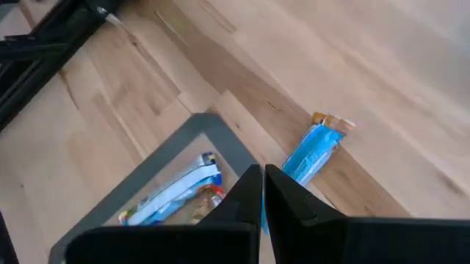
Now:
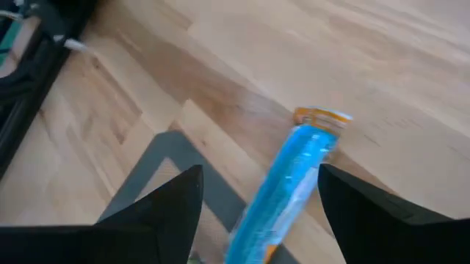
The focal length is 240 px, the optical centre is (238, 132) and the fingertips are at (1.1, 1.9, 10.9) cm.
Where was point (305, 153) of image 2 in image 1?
[322, 143]
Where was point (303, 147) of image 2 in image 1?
[321, 139]
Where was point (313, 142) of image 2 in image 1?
[328, 137]
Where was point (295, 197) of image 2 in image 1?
[311, 170]
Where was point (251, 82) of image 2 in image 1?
[282, 87]
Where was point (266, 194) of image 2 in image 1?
[292, 167]
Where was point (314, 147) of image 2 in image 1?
[328, 140]
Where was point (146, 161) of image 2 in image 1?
[182, 133]
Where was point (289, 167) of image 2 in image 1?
[309, 152]
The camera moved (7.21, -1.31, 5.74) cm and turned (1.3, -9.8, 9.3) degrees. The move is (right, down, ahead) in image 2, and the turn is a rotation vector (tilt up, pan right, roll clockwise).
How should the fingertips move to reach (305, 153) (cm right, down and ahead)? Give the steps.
Match in image 1: (322, 143)
Lens distortion: small
Without the rotation = (322, 143) rotated by (-1.3, 9.8, -9.3) degrees = (373, 131)
Parallax in x = 373 - 305 = 68 px
Pixels from centre = 373 - 238 = 135 px
Depth = (focal length · move right - pixels from centre · move ahead) / parallax = (240 · 7.21 - 135 · 5.74) / 68 = (1730.4 - 774.9) / 68 = 955.5 / 68 = 14.1 cm
Right of the camera = (x - centre x) · depth / focal length = (305 - 238) · 14.1 / 240 = 3.9 cm
Down from the camera = (y - centre y) · depth / focal length = (153 - 132) · 14.1 / 240 = 1.2 cm
Offset = (right, down, depth) - fingertips = (3.9, 1.2, 14.1) - (1.1, 1.9, 10.9) = (2.8, -0.7, 3.2) cm
If I closed now, would that point be between the fingertips? no
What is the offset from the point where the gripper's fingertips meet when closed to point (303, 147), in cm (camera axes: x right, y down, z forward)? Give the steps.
Match in image 1: (321, 139)
Lens distortion: small
Without the rotation = (321, 139) rotated by (-1.3, 9.8, -9.3) degrees = (371, 127)
Parallax in x = 371 - 303 = 68 px
Pixels from centre = 371 - 238 = 133 px
Depth = (focal length · move right - pixels from centre · move ahead) / parallax = (240 · 7.21 - 133 · 5.74) / 68 = (1730.4 - 763.42) / 68 = 966.98 / 68 = 14.2 cm
Right of the camera = (x - centre x) · depth / focal length = (303 - 238) · 14.2 / 240 = 3.8 cm
Down from the camera = (y - centre y) · depth / focal length = (147 - 132) · 14.2 / 240 = 0.9 cm
Offset = (right, down, depth) - fingertips = (3.8, 0.9, 14.2) - (1.1, 1.9, 10.9) = (2.7, -1.0, 3.3) cm
If I closed now, would that point be between the fingertips? no
